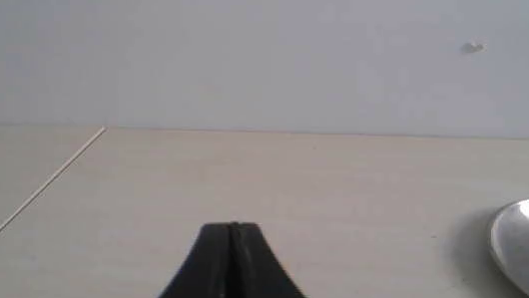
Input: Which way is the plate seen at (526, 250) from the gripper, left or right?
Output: That's right.
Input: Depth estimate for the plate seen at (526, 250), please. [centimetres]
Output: 44.0 centimetres.
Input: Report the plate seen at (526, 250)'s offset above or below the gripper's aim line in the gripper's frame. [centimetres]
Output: Move 18.5 centimetres down.
